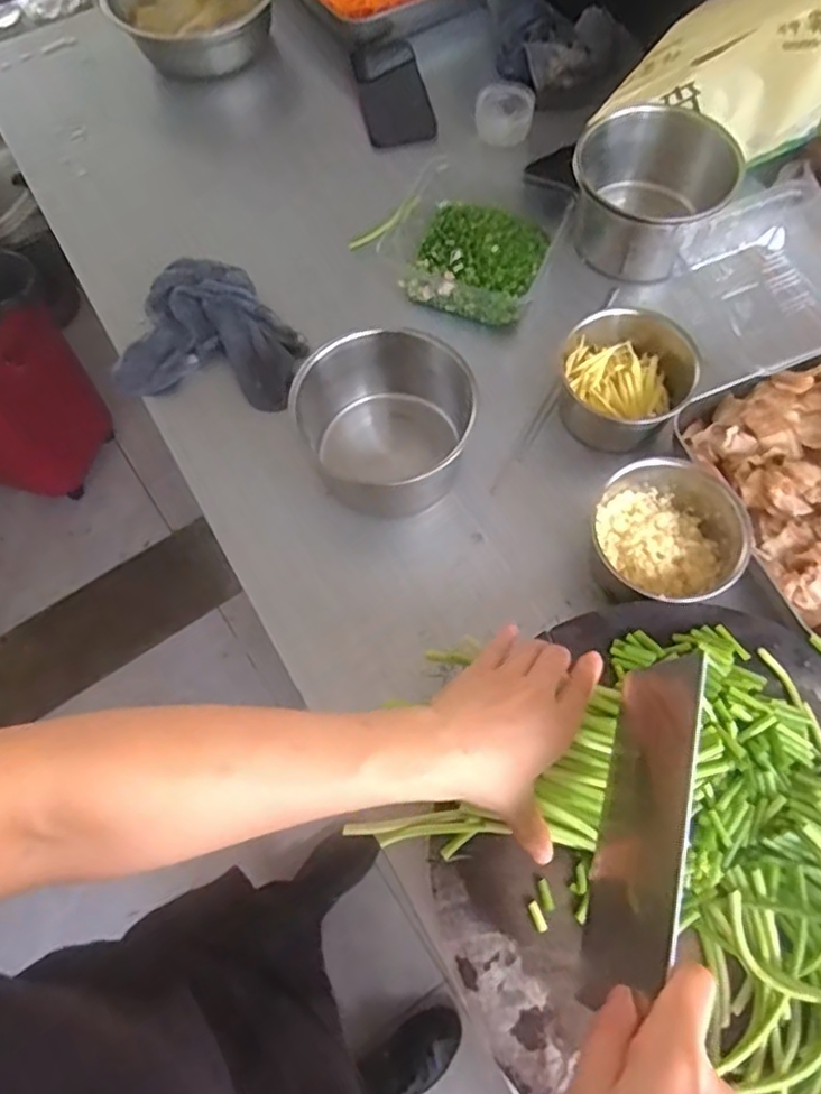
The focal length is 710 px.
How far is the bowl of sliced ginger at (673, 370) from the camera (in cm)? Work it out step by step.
Endpoints: (628, 308), (628, 452)
Actual span ≈ 13.0 cm
Apparent span = 452 − 308 = 144 px
Depth = focal length × actual span / apparent span = 710 × 13.0 / 144 = 64.1 cm
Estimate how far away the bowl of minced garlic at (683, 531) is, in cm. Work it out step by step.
Endpoints: (592, 532), (753, 532)
Actual span ≈ 13.0 cm
Apparent span = 753 − 592 = 161 px
Depth = focal length × actual span / apparent span = 710 × 13.0 / 161 = 57.3 cm
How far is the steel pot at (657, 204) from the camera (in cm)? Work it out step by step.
Endpoints: (655, 104), (655, 283)
Actual span ≈ 17.6 cm
Apparent span = 283 − 104 = 179 px
Depth = focal length × actual span / apparent span = 710 × 17.6 / 179 = 69.8 cm
